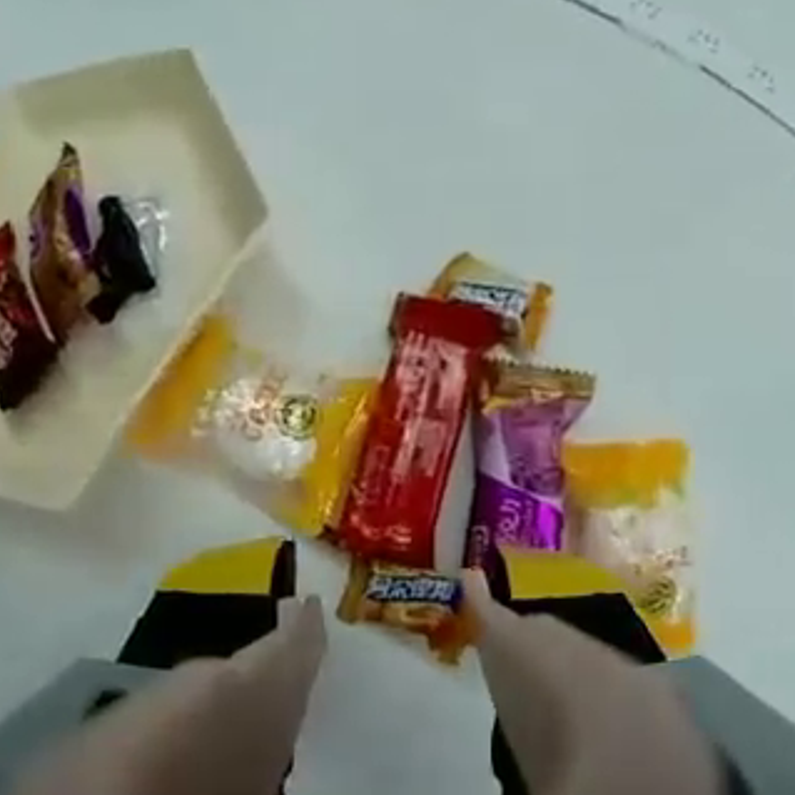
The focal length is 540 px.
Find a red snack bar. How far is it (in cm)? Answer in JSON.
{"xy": [439, 340], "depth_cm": 16.6}
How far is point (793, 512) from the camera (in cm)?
14.7
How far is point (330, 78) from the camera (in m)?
0.236
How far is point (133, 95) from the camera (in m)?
0.215
